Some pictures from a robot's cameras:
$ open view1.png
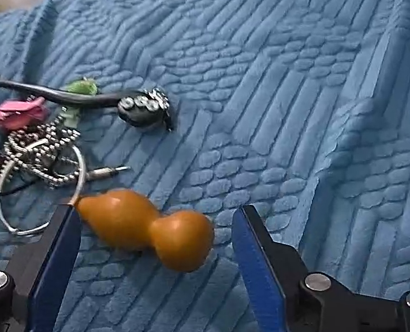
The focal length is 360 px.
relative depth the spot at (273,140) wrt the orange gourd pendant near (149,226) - 0.036 m
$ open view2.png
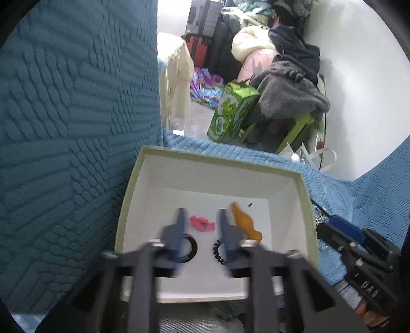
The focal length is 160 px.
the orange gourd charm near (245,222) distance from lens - 0.253 m
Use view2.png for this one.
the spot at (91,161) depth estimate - 0.117 m
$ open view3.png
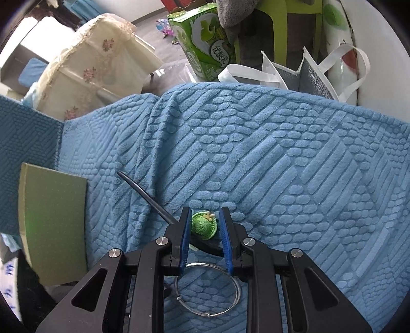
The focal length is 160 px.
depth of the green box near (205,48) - 0.478 m
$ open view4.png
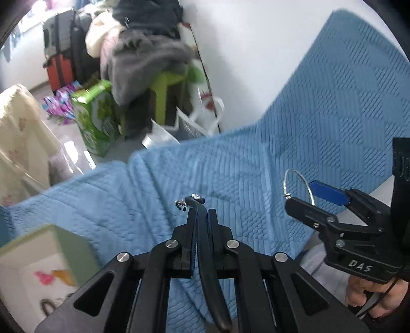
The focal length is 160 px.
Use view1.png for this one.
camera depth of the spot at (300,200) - 0.175 m
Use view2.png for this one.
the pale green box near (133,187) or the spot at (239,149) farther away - the spot at (239,149)
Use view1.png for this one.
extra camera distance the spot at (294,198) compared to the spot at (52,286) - 0.095 m
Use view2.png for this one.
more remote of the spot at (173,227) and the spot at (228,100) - the spot at (228,100)
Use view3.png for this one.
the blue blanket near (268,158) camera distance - 0.128 m
